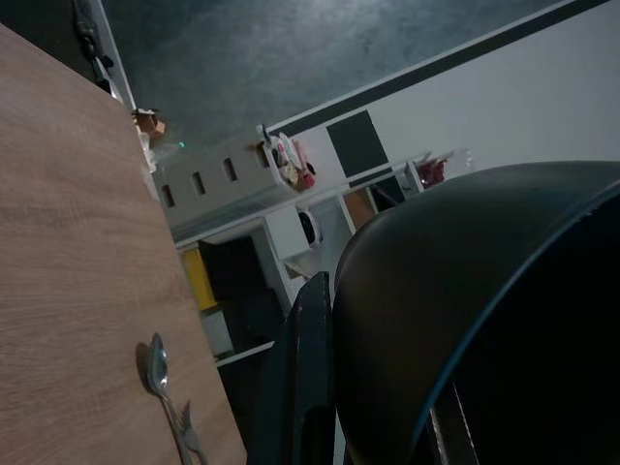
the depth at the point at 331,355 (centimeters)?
7.2cm.
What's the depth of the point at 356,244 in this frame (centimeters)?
9.1cm.
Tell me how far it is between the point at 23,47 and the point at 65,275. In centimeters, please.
23.8cm.
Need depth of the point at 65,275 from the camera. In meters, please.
0.335m.
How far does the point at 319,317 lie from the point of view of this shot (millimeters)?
80mm.
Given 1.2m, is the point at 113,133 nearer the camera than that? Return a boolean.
True
